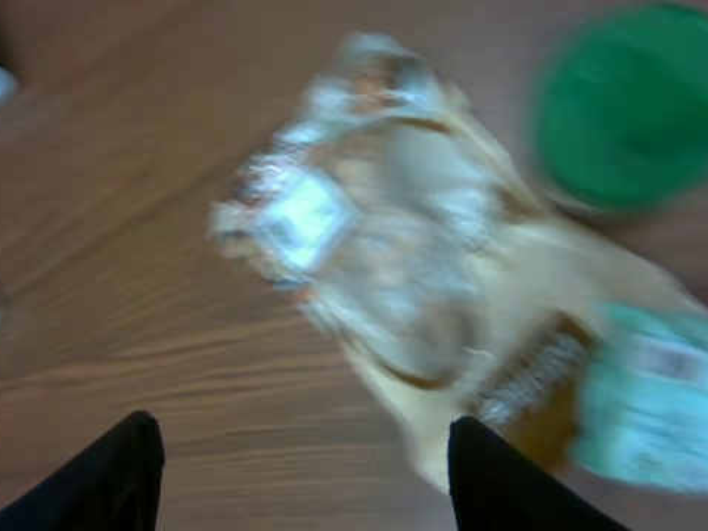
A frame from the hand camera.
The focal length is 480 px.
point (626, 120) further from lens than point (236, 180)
No
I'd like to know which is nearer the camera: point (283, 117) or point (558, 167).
Point (558, 167)
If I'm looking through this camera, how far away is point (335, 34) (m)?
0.278 m
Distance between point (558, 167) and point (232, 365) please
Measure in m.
0.228 m
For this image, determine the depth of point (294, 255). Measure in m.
0.260 m
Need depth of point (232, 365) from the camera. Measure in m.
0.311 m
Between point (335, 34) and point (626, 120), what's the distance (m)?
0.175 m
